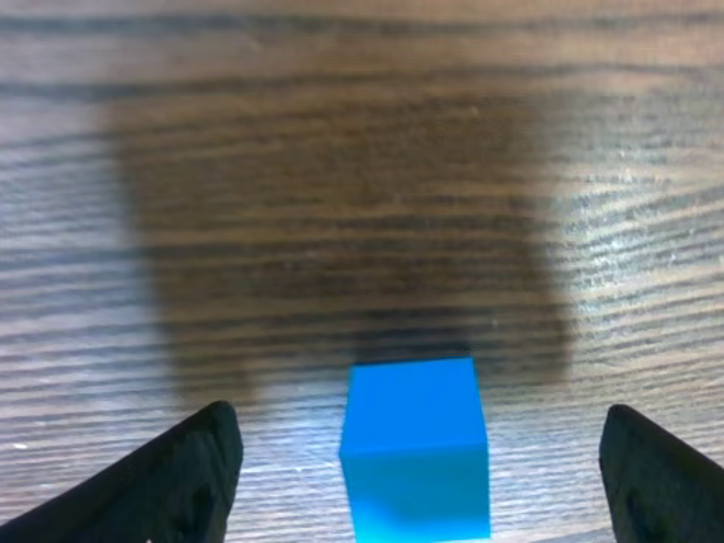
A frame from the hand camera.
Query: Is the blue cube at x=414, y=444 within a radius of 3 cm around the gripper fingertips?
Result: yes
